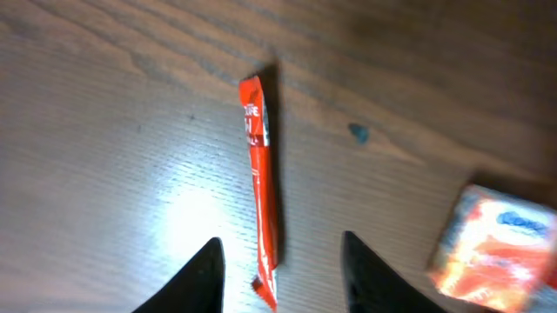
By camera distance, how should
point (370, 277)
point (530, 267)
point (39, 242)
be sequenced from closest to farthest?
point (370, 277)
point (530, 267)
point (39, 242)

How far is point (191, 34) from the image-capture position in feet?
0.588

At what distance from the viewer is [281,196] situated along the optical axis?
203mm

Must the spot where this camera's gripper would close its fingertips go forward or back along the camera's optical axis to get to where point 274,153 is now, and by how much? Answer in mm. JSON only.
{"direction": "forward", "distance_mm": 101}

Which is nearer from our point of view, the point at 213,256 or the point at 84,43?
the point at 213,256

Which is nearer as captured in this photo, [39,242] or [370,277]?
[370,277]

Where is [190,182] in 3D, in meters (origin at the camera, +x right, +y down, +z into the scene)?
(-0.061, 0.019, 0.202)

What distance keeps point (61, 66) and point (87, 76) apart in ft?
0.059

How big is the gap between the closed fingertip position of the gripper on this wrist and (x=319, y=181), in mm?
111

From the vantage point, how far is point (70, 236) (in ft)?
0.703

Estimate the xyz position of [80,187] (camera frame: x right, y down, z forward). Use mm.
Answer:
(-143, 24, 205)

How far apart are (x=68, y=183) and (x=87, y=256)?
0.059m

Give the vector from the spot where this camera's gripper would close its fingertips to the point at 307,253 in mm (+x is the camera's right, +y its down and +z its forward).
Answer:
(24, 39, 118)

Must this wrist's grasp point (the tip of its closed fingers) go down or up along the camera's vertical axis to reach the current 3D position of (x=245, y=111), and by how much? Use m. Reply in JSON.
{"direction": "up", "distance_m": 0.063}

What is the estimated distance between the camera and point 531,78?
181mm

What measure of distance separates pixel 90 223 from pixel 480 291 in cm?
28.0

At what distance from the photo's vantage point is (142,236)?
21.3cm

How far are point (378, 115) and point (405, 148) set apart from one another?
3.0 cm

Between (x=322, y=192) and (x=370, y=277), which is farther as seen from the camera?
(x=322, y=192)

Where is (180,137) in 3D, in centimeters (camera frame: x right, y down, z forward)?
(-6.6, -1.2, 19.5)

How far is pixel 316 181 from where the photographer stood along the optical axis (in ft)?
0.655

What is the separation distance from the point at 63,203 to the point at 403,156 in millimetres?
248

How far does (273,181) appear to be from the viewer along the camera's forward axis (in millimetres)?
200

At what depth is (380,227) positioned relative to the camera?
20.7 cm

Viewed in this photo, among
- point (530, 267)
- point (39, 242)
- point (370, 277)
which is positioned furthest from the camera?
point (39, 242)

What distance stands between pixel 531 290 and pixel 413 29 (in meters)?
0.187

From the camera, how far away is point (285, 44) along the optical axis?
0.179m
